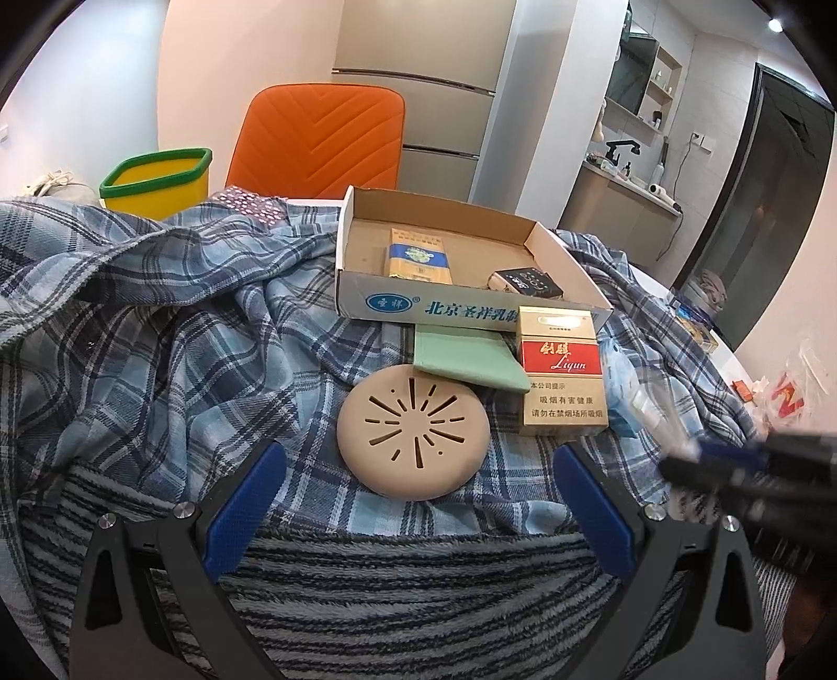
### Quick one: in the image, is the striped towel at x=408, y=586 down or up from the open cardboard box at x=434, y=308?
down

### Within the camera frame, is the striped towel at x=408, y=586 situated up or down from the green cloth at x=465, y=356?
down

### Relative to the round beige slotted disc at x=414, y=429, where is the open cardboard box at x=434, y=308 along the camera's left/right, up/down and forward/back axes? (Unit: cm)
right: 1.4 centimetres, up: 7.0 centimetres, forward: 6.1 centimetres

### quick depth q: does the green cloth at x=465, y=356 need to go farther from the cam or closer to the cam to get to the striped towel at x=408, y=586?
closer

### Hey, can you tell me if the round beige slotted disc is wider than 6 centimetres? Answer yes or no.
yes

